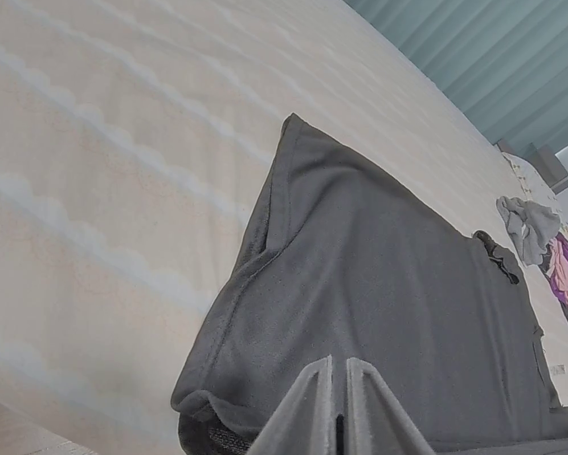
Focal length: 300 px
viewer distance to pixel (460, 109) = 1505 mm
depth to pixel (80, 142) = 186 mm
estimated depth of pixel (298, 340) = 199 mm
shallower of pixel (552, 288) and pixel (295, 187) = pixel (295, 187)
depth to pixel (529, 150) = 1548 mm
